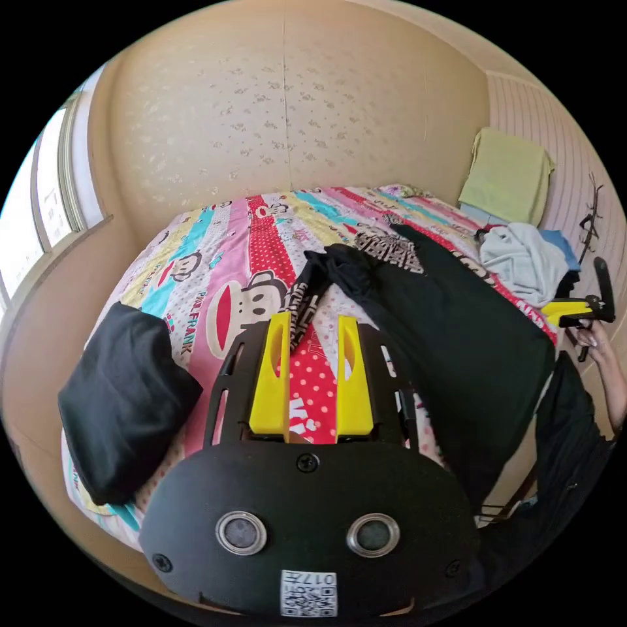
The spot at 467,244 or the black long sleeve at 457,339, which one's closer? black long sleeve at 457,339
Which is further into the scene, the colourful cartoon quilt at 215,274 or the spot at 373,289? colourful cartoon quilt at 215,274
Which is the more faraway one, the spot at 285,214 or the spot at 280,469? spot at 285,214
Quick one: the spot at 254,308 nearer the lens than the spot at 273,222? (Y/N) Y
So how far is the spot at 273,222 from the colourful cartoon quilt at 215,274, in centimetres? 37.3
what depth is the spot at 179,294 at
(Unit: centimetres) 39.4
